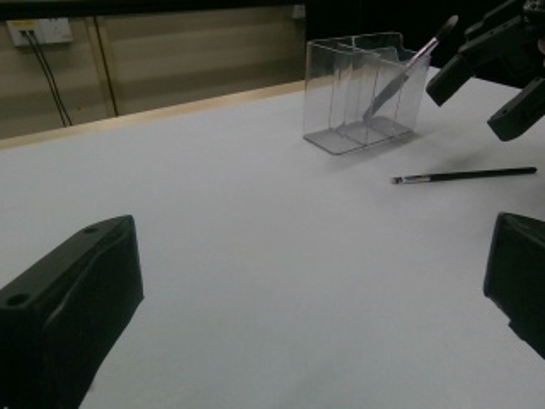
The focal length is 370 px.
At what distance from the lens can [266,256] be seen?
0.822 feet

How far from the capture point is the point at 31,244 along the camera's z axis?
10.12 inches

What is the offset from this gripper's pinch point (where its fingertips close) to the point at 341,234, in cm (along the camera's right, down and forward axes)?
(4.0, 1.4, 15.8)

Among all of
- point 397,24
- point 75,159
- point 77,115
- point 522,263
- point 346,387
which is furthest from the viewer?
point 77,115

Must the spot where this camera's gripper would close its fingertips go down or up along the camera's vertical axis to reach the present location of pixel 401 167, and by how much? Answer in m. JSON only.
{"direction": "up", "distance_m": 0.043}

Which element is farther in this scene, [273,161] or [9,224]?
[273,161]

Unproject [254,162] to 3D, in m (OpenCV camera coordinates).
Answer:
(-0.017, -0.041, 0.362)

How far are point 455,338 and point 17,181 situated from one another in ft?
1.181

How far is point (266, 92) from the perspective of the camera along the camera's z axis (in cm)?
61.3

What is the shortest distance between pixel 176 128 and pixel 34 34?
43.36 inches

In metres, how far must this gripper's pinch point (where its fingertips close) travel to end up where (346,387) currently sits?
0.103

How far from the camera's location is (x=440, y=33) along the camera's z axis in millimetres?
367

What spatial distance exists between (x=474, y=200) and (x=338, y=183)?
0.116m

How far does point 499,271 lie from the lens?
8.8cm

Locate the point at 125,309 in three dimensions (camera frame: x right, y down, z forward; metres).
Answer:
(-0.032, 0.023, 0.080)

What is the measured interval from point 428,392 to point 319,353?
5.4 cm

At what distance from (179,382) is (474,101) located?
538 mm

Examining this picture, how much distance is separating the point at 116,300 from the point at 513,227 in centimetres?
8.8

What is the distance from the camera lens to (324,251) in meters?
0.256

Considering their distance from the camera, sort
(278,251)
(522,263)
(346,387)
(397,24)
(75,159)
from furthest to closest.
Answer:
(397,24) → (75,159) → (278,251) → (346,387) → (522,263)

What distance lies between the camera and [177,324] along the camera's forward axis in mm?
203

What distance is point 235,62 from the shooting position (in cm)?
167.3

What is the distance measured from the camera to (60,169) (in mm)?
344

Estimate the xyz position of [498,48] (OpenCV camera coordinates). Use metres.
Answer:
(0.186, -0.128, 0.300)

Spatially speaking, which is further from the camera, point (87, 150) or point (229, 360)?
point (87, 150)

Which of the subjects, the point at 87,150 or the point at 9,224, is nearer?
the point at 9,224

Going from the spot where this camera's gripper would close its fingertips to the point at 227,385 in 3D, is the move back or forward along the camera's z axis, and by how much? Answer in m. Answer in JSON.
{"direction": "forward", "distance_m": 0.061}
